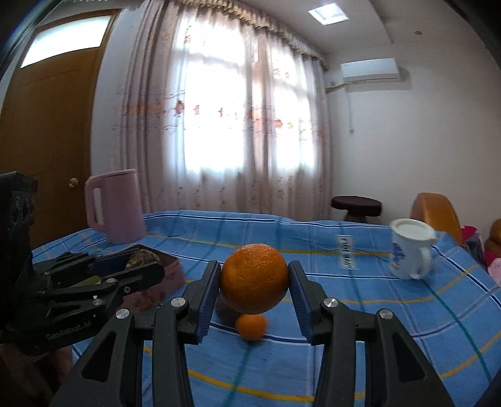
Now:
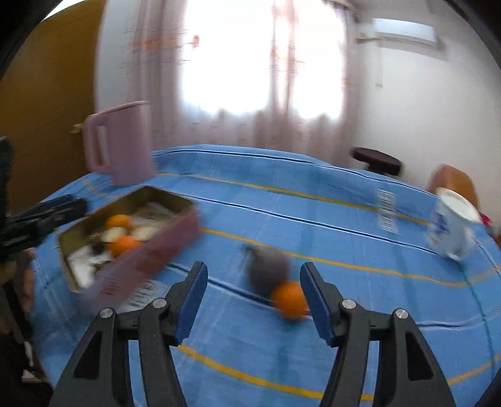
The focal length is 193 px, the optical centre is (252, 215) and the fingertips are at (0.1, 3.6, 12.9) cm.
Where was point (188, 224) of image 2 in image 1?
[172, 275]
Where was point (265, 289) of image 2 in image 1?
[228, 319]
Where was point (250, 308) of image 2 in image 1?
[218, 334]
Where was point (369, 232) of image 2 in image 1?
[328, 272]
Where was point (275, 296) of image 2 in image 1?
[238, 324]
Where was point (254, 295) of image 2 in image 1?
[221, 325]
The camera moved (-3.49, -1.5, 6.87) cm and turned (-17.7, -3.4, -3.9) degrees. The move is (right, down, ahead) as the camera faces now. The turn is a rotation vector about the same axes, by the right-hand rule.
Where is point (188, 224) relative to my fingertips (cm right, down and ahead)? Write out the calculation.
Match in image 1: (172, 275)
Lens distortion: too large to triangulate
Depth by eye ≈ 24.0 cm
Right of the camera ≈ -8.2 cm
Down from the camera ≈ 1.1 cm
Offset = (right, down, depth) - fingertips = (-8.2, 1.1, 24.0) - (0.1, 3.6, 12.9) = (-8.3, -2.5, 11.1) cm
Would closing now pinch that exact spot? no
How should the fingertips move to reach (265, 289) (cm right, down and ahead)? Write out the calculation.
Match in image 1: (228, 319)
Lens distortion: too large to triangulate
Depth by eye ≈ 17.3 cm
Right of the camera ≈ 1.2 cm
Down from the camera ≈ 7.0 cm
Offset = (right, down, depth) - fingertips = (1.2, 7.0, 17.3) - (0.1, 3.6, 12.9) = (1.1, 3.4, 4.4) cm
Would closing now pinch that exact spot? no
